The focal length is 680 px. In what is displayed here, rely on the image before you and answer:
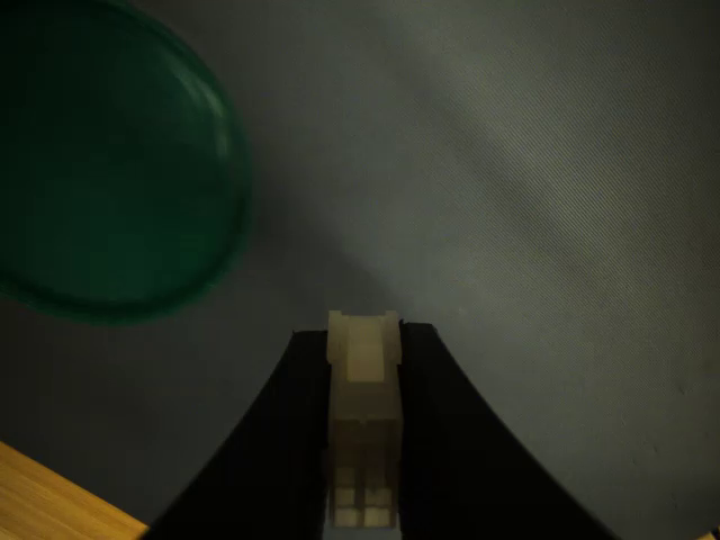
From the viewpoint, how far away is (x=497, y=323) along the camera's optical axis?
20.8 cm

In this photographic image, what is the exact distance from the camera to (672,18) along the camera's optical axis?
0.178 meters

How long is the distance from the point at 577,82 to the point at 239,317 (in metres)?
0.115

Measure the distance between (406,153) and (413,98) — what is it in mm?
15

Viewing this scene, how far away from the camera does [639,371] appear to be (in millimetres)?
220

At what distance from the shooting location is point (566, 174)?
0.628 feet

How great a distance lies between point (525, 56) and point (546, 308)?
7.5cm

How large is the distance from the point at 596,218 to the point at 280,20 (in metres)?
0.104

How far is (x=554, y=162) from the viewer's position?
18.9 centimetres

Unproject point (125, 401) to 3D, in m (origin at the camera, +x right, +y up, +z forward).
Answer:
(-0.072, -0.040, 0.211)

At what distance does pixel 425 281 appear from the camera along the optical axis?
0.202 m

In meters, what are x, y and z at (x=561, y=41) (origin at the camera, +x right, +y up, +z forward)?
(0.052, 0.059, 0.178)

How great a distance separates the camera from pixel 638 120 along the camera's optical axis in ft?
0.616

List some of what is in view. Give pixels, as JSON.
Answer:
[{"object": "white terminal", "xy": [362, 378]}, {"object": "green lid", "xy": [108, 170]}]

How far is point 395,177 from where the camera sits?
0.187 metres
